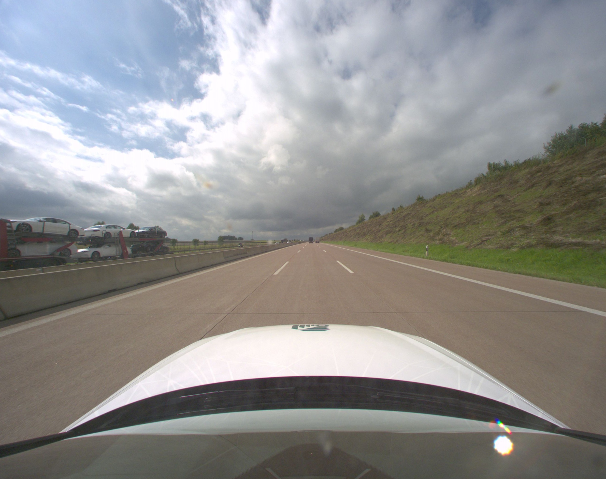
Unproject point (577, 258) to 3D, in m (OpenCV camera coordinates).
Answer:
(12.92, 0.94, 10.83)

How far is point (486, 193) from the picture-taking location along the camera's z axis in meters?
28.9

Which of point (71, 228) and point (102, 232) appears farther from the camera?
point (102, 232)

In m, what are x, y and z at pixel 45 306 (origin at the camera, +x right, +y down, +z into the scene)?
(-6.09, 1.56, 5.29)

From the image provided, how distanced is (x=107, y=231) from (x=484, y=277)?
1119 inches

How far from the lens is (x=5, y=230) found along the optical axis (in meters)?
13.5

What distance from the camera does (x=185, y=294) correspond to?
6.60 m

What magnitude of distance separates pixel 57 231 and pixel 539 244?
3254 cm

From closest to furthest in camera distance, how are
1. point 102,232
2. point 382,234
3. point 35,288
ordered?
point 35,288 → point 102,232 → point 382,234

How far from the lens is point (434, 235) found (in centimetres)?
2739

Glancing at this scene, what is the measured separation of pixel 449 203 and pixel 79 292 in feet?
141

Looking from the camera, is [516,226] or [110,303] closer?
[110,303]

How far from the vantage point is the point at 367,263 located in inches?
550

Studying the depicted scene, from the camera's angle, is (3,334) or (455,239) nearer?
(3,334)

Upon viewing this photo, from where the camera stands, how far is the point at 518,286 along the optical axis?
708cm

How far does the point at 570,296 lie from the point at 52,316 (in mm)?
12141

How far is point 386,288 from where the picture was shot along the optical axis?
6919 mm

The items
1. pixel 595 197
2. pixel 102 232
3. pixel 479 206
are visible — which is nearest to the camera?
pixel 595 197

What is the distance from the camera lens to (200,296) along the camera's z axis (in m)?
6.31

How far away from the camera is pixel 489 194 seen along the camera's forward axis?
1098 inches

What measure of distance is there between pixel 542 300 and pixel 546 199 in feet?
61.2

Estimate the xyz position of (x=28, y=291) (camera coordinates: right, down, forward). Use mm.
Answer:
(-6283, 1184, 5117)

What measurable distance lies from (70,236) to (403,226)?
146 feet
